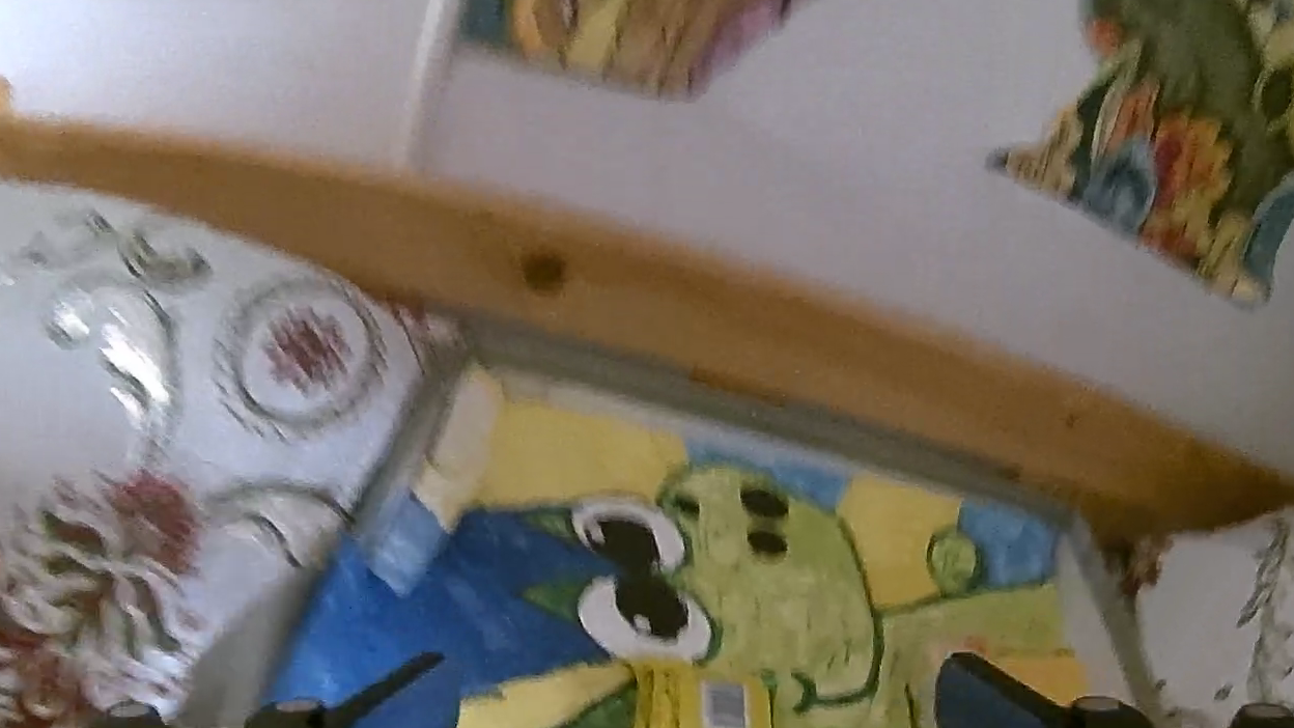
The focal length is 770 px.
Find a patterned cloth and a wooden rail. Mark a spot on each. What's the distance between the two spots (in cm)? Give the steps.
Patterned cloth: pixel (69, 481), depth ≈ 18.5 cm
Wooden rail: pixel (795, 346), depth ≈ 36.3 cm
Offset across the image ≈ 25.5 cm
Depth offset = 36.3 − 18.5 = 17.8 cm
Total distance = √(offset across the image² + depth offset²) = √(25.5² + 17.8²) = 31.1 cm
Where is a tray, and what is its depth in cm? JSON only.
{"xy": [1101, 585], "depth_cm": 37.4}
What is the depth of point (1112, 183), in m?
0.384
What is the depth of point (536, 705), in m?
0.262
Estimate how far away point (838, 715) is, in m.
0.299
